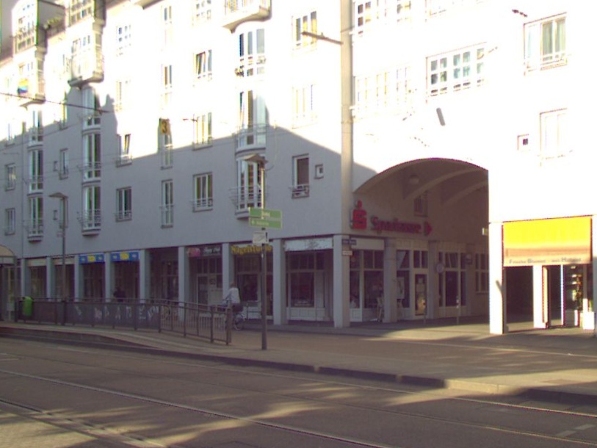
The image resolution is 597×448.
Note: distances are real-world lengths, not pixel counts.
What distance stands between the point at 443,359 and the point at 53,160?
33896 millimetres

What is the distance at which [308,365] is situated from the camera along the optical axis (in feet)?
44.5

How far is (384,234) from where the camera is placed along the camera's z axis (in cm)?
2907

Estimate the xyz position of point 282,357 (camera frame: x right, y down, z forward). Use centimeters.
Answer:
(-33, 274, 1541)

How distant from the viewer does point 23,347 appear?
21740mm

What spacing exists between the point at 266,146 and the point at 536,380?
827 inches

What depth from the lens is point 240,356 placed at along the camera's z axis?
15.9 meters

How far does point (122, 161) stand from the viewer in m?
38.8

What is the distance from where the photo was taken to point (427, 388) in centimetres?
1103

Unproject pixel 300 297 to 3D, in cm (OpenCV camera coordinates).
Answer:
(17, 386, 3949)

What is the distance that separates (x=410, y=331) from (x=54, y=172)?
1065 inches

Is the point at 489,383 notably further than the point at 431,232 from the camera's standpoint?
No

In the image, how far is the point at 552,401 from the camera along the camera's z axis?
9544 mm

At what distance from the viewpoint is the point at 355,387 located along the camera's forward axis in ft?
37.3

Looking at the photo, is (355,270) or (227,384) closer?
(227,384)

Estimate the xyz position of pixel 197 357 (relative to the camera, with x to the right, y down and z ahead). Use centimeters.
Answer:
(-218, 284, 1608)

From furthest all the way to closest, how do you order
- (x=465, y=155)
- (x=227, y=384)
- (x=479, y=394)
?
1. (x=465, y=155)
2. (x=227, y=384)
3. (x=479, y=394)

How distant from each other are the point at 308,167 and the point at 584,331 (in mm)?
11909

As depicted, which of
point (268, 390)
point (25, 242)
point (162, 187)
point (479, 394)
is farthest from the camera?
point (25, 242)

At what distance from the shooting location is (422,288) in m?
31.0

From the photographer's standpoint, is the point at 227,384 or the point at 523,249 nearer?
the point at 227,384

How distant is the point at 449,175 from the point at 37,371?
18323 millimetres

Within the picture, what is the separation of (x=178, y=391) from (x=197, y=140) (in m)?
24.1
